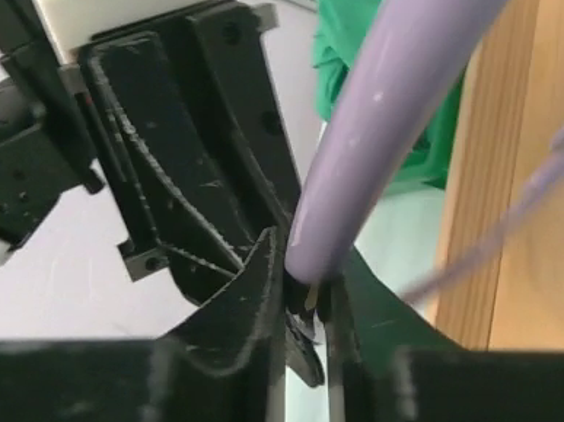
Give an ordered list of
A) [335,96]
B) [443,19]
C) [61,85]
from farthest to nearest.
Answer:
[335,96], [61,85], [443,19]

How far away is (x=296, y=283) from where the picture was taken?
4.67 inches

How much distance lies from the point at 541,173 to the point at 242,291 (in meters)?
0.349

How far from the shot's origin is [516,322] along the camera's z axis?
0.382m

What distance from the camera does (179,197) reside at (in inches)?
7.34

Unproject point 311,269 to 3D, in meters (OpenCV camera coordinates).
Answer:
(0.006, 0.012, 0.113)

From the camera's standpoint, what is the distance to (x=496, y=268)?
41.0 centimetres

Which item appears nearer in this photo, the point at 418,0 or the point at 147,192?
the point at 418,0

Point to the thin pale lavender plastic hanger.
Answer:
[424, 45]

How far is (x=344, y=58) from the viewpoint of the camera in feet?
1.696

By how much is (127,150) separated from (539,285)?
29.4cm

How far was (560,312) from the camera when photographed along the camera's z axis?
347mm

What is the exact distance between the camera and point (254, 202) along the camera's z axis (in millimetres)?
192

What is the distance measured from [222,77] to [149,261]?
0.082 meters

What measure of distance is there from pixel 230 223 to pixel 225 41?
6.3cm

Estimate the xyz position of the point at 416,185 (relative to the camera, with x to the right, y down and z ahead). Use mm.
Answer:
(119, -23, 501)

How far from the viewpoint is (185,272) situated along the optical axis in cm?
21.5

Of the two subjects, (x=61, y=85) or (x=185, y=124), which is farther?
(x=61, y=85)
